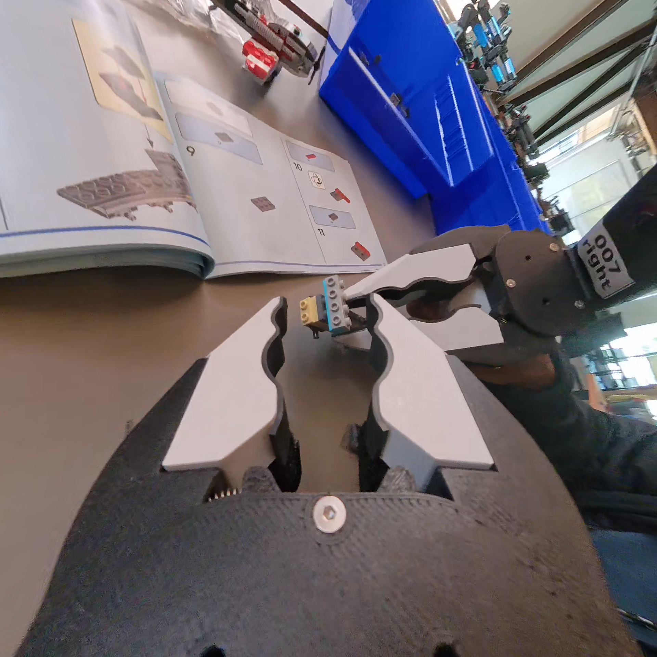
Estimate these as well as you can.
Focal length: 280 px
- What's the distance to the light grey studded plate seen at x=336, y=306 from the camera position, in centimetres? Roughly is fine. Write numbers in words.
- Fifteen centimetres
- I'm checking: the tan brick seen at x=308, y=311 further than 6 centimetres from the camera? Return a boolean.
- True
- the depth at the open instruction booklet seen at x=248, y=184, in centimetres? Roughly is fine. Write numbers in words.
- Eighteen centimetres
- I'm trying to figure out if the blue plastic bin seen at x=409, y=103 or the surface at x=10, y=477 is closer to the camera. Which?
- The surface at x=10, y=477
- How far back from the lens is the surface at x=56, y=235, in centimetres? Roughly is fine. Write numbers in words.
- Nine centimetres
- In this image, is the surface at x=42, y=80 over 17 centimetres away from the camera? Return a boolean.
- False
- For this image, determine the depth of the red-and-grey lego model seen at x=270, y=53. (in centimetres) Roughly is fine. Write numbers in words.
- Twenty-two centimetres
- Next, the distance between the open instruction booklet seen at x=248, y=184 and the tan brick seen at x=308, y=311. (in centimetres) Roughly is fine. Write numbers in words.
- Ten centimetres
